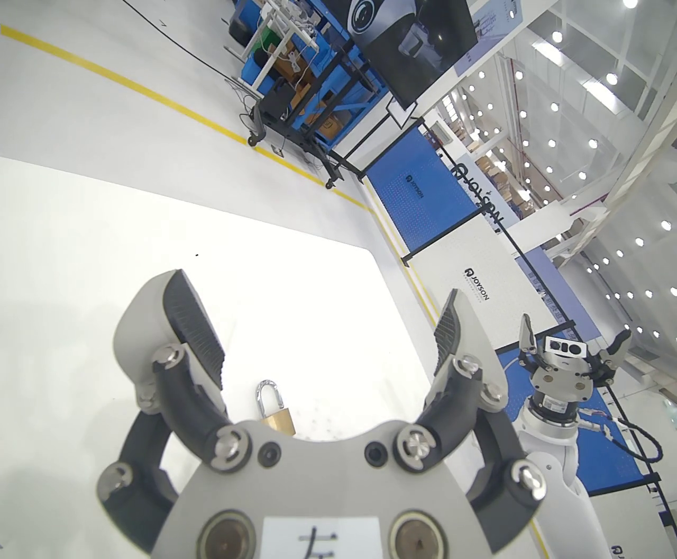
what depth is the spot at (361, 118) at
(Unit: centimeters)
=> 289 centimeters.
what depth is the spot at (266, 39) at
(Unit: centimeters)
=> 285 centimeters.
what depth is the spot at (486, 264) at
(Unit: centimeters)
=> 272 centimeters.
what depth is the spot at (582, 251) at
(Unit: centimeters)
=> 574 centimeters.
